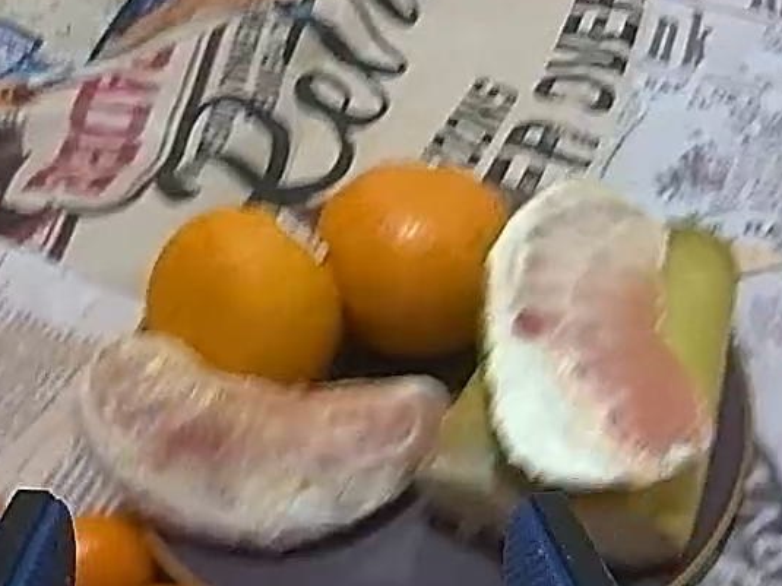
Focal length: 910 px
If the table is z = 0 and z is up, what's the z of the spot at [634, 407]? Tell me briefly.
Its height is 2.1 inches.
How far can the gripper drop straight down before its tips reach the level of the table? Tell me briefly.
I'd estimate 3.8 inches.
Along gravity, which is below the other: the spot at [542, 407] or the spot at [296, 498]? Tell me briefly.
The spot at [296, 498] is lower.
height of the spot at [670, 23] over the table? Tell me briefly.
Its height is 0.0 inches.
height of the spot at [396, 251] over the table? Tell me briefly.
Its height is 1.7 inches.
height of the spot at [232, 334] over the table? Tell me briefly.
Its height is 1.6 inches.
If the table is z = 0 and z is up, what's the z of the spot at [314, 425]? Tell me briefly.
Its height is 0.8 inches.
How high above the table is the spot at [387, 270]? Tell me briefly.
Its height is 1.6 inches.
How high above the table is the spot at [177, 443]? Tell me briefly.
Its height is 1.2 inches.
